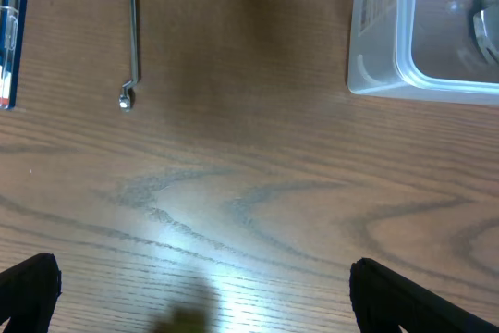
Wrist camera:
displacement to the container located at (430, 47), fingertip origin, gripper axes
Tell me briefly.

Go 19.7 centimetres right, 5.2 centimetres up and 20.9 centimetres forward.

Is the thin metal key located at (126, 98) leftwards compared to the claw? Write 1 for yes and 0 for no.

1

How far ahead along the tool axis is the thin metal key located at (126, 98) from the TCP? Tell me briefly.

19.3 centimetres ahead.

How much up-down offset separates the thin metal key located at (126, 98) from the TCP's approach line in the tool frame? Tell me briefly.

Around 1.0 centimetres up, I think.

